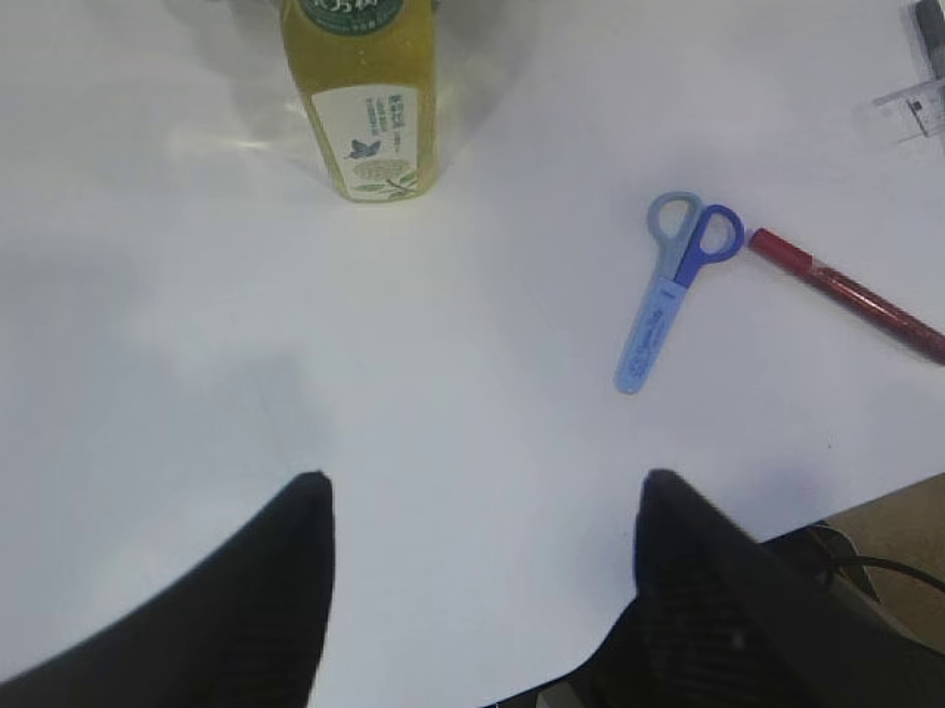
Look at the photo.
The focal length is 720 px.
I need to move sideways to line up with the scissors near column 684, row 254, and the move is 5 inches right.
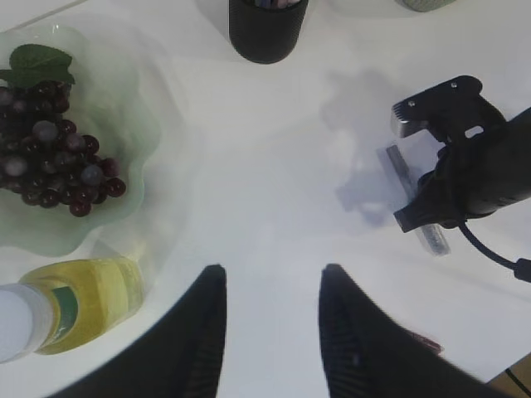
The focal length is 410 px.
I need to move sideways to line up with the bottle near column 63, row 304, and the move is 5 inches left.
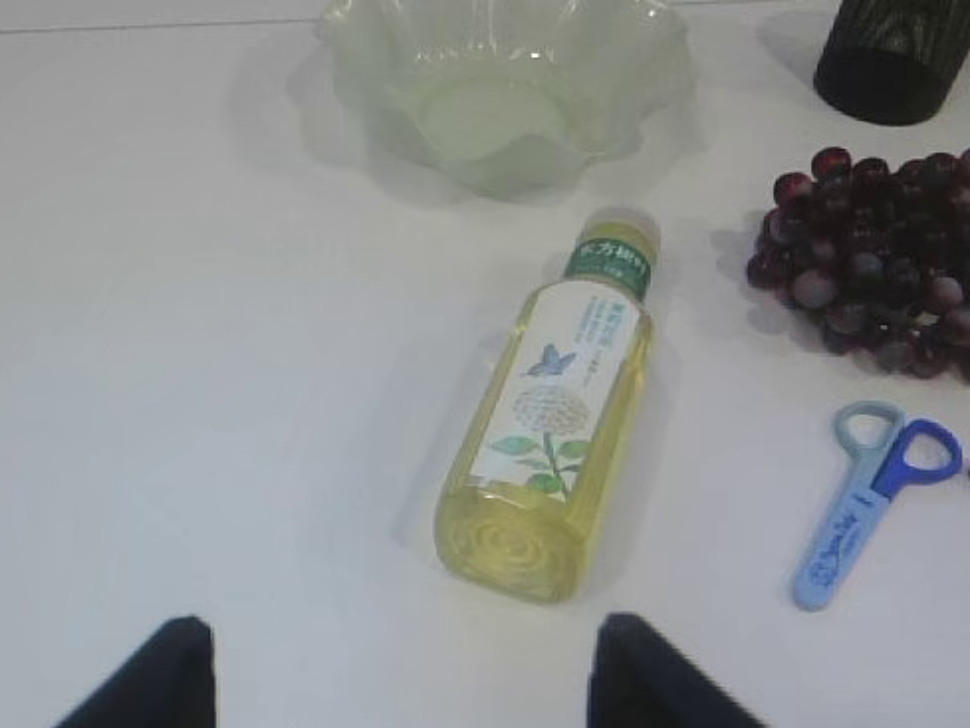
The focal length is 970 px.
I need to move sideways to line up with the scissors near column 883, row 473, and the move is 8 inches right.
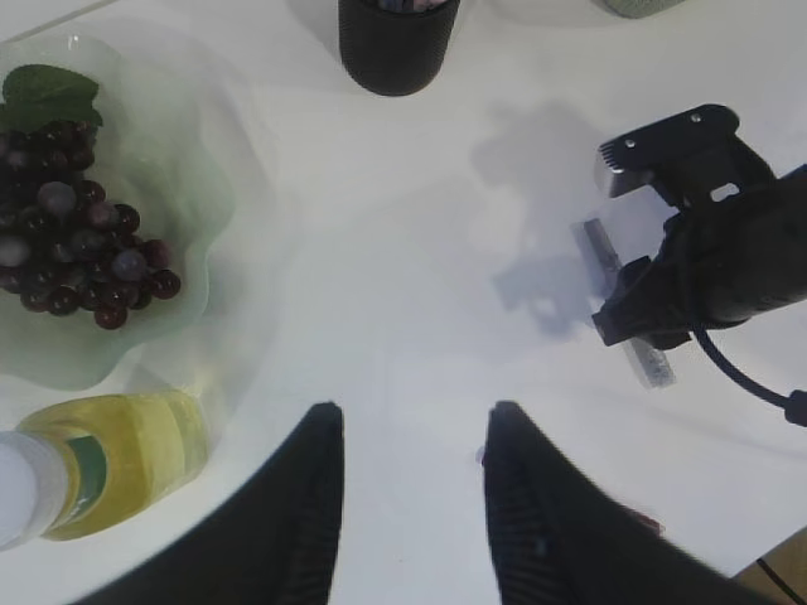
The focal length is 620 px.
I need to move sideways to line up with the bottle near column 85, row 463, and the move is 5 inches left.
